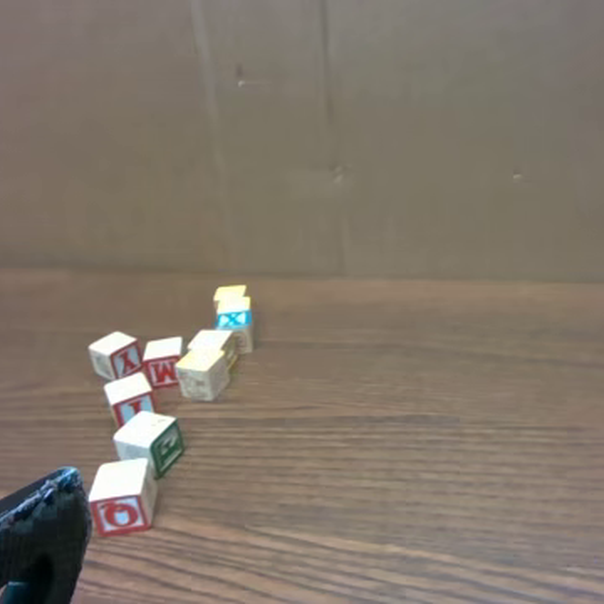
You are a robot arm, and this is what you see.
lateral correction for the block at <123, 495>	Left
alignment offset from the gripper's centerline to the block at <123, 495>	Left by 5.1 inches, down by 6.3 inches
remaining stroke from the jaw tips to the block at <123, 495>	6.5 inches
